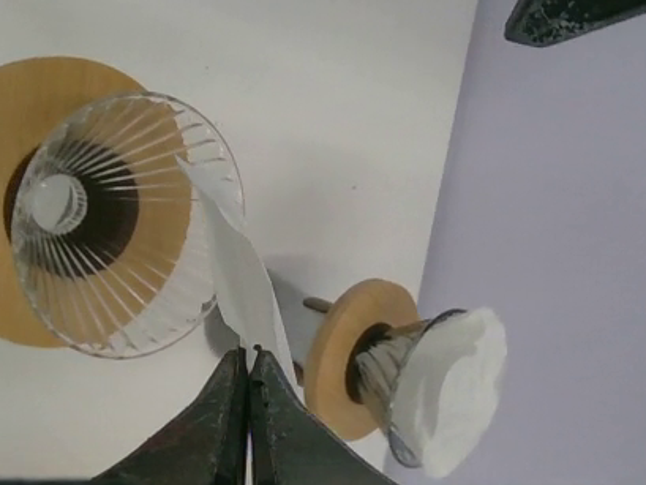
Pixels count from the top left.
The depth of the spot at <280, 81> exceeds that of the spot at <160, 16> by 0.10 m.
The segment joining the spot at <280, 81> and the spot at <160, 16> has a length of 0.12 m.
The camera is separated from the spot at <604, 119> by 0.63 m.
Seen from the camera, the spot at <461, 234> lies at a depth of 0.73 m.
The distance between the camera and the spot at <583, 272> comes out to 0.64 m.
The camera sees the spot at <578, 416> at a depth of 0.63 m.
